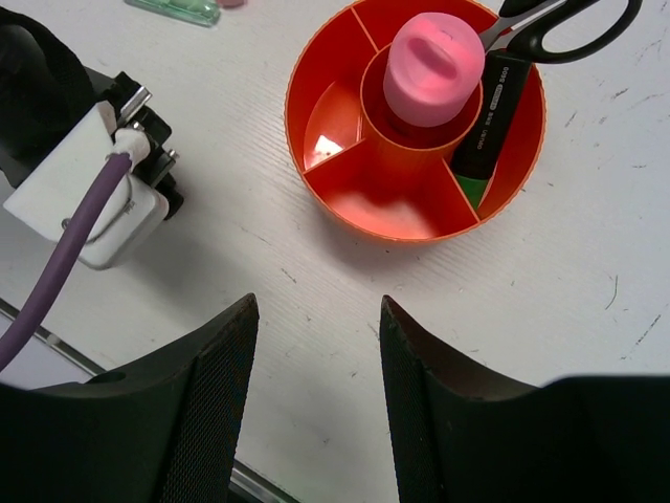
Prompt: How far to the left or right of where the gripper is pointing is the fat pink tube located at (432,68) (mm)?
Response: It's 47 mm right.

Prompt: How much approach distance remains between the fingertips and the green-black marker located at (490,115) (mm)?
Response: 130 mm more.

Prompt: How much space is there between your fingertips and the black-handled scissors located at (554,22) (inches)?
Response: Roughly 7.7 in.

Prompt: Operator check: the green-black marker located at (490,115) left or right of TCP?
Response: Going by the photo, right.

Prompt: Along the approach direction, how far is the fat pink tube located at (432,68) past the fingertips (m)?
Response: That'd be 0.090 m.

